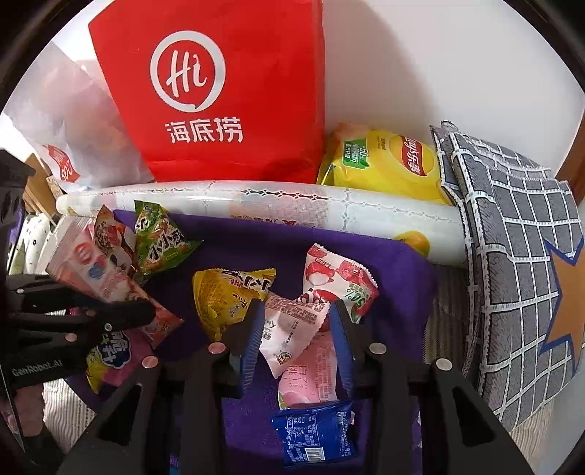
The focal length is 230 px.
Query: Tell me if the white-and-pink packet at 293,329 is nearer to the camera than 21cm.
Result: Yep
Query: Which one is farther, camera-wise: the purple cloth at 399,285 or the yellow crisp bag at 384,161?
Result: The yellow crisp bag
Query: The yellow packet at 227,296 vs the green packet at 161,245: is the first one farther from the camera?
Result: Nope
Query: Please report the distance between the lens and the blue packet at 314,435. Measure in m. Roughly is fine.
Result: 0.10m
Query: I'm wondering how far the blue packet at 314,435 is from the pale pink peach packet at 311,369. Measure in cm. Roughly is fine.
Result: 5cm
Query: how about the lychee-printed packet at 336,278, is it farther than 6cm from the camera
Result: Yep
